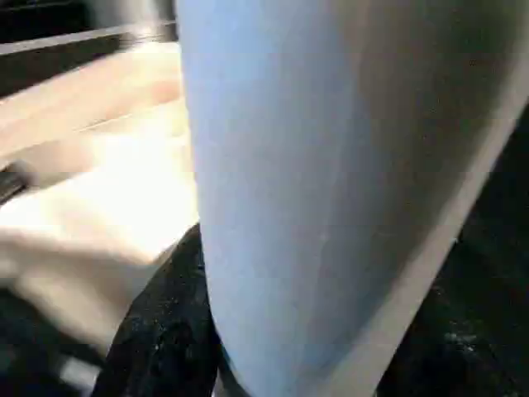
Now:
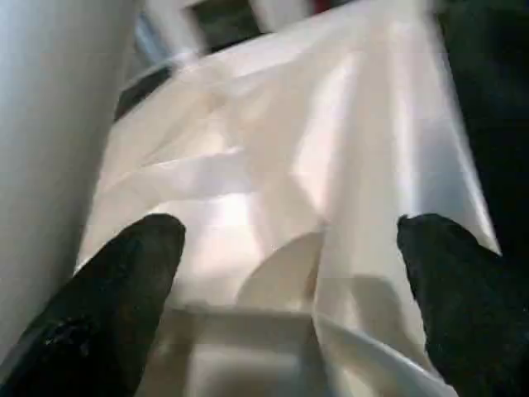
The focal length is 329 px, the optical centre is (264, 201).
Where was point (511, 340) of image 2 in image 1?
on the gripper
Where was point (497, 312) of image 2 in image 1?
on the gripper
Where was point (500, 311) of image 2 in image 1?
on the gripper
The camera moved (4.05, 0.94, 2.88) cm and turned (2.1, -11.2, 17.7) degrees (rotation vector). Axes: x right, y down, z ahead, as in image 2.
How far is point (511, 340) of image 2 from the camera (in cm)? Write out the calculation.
Same point in image 1: it moves with the camera, so can't triangulate
Depth by eye ~ 5.8 cm
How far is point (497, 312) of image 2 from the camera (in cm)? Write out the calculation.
Same point in image 1: it moves with the camera, so can't triangulate
Depth by eye ~ 6.2 cm
